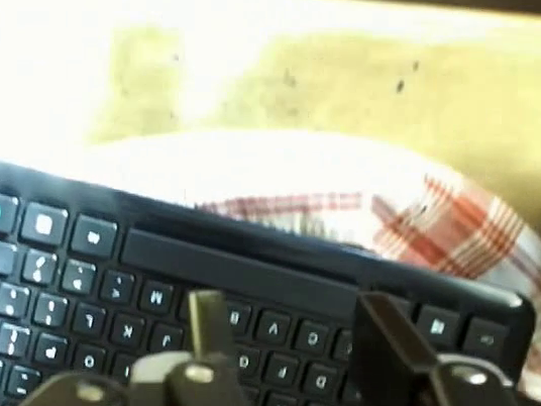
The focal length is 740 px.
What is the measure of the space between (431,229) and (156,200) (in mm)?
140

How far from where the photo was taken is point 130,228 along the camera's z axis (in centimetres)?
34.4

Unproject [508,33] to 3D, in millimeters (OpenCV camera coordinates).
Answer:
(112, -81, 391)

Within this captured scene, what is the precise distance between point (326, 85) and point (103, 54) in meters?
0.111

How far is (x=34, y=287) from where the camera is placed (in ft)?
1.125

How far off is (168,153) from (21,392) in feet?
0.457

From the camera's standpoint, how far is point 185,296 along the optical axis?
349mm

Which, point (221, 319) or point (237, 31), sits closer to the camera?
point (221, 319)

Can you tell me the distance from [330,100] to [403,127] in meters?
0.040

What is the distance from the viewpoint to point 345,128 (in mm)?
387

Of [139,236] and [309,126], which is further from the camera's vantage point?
[309,126]

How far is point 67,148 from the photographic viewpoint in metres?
0.366

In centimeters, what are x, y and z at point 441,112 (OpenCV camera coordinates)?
(8.3, -4.4, 39.3)

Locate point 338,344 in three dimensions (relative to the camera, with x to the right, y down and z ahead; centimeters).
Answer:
(3.2, 6.8, 36.0)

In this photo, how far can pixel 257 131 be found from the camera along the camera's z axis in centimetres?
38.0

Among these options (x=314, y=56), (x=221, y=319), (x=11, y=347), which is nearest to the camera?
(x=221, y=319)

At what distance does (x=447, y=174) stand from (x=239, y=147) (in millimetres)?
104

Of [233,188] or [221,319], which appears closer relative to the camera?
[221,319]

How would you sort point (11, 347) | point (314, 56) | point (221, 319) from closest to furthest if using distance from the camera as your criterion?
point (221, 319) < point (11, 347) < point (314, 56)

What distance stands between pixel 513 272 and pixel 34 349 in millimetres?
244

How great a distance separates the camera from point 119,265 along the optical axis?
0.348 metres

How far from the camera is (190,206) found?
0.366 meters

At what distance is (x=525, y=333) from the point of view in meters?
0.366
